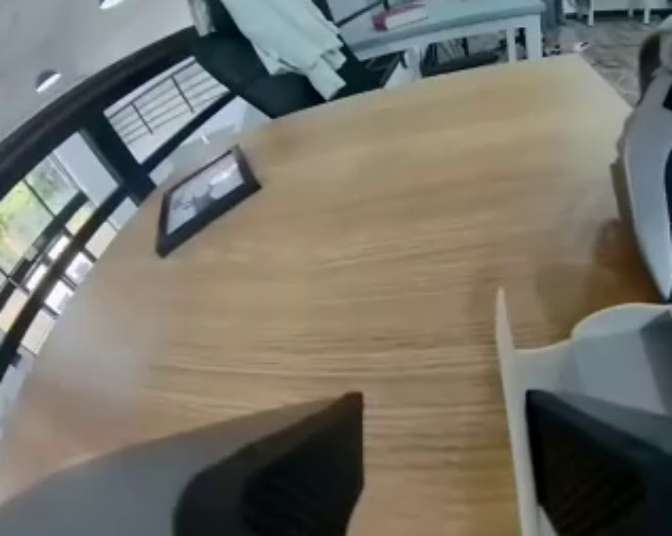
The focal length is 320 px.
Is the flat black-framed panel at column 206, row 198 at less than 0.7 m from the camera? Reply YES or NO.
YES.

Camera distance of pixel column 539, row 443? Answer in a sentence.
Seen from the camera, pixel column 539, row 443 lies at a depth of 0.072 m.

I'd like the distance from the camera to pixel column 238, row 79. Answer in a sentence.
Seen from the camera, pixel column 238, row 79 lies at a depth of 0.661 m.

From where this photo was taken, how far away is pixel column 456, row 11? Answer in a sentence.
From the viewpoint of this photo, pixel column 456, row 11 is 0.891 m away.

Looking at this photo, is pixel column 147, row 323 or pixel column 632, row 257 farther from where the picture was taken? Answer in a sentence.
Given pixel column 147, row 323 and pixel column 632, row 257, the farther one from the lens is pixel column 147, row 323.

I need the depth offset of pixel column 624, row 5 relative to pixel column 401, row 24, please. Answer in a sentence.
Behind pixel column 401, row 24, at a greater camera distance, sits pixel column 624, row 5, by 1.112 m.

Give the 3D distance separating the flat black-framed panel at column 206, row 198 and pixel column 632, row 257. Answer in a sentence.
The direct distance between the flat black-framed panel at column 206, row 198 and pixel column 632, row 257 works out to 0.488 m.

